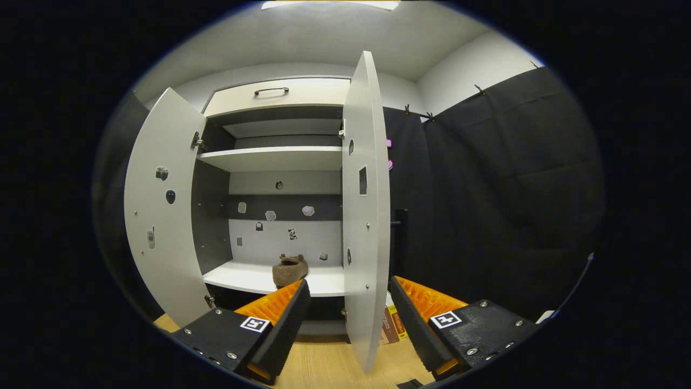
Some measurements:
Can you tell if point (453, 100) is closer to the camera than point (431, 236)? Yes or no?
=> No
Which has the larger depth value, point (446, 231) or point (433, 153)?
=> Point (433, 153)
Find the difference in distance from the camera, point (385, 94) versus point (440, 148). (Unit: centimeters)
=> 84.9cm
In the actual world, point (431, 236) is how far from point (446, 231)? (Unit: centimeters)
=> 11.3cm
Give me the range from the camera to point (372, 280). (Unit: centimeters)
=> 20.7cm
